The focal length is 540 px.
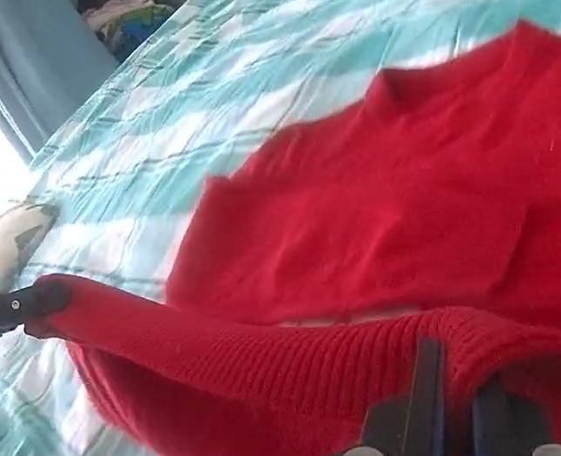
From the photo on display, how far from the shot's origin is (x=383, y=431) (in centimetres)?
8.5

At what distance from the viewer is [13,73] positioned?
6.234ft

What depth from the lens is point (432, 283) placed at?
10.18 inches

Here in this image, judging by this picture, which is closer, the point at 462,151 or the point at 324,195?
the point at 462,151

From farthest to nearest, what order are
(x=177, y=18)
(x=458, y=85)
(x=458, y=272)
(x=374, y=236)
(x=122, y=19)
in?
(x=122, y=19) > (x=177, y=18) > (x=458, y=85) > (x=374, y=236) > (x=458, y=272)

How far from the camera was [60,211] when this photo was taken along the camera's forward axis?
2.822ft

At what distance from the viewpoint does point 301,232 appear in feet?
1.193

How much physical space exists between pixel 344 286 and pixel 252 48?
570 millimetres

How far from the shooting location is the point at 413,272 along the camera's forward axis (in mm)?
270

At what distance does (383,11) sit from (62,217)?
58.4 centimetres

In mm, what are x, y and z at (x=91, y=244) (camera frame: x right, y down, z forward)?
(-241, 21, 644)

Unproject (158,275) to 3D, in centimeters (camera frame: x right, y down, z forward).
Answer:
(-11.4, 4.3, 48.5)

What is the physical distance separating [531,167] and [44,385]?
0.494 metres

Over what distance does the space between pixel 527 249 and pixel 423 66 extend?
0.237 meters

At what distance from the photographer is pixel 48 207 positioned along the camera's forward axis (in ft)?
2.995

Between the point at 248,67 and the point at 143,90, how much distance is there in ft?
1.208

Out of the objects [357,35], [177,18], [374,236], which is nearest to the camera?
[374,236]

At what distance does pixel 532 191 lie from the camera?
0.256m

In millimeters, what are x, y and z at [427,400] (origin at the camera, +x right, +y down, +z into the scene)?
(25, 31, 89)

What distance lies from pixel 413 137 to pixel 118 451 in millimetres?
308

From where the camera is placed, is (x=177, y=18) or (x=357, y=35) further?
(x=177, y=18)

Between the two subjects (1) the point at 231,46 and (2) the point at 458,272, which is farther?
(1) the point at 231,46

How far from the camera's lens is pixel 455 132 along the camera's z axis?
334 mm
